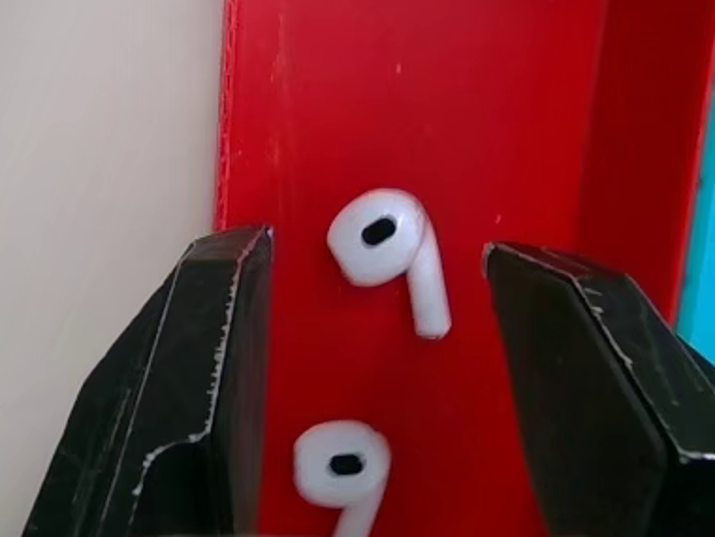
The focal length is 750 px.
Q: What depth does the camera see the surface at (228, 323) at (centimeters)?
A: 7.2 centimeters
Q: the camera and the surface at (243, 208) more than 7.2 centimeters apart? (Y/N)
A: Y
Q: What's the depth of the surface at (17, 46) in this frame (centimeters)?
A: 11.7 centimeters
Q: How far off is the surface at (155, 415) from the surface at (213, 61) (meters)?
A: 0.077 meters
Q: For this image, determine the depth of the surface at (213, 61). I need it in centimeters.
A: 12.3 centimeters
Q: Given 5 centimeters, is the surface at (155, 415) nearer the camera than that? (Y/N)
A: N
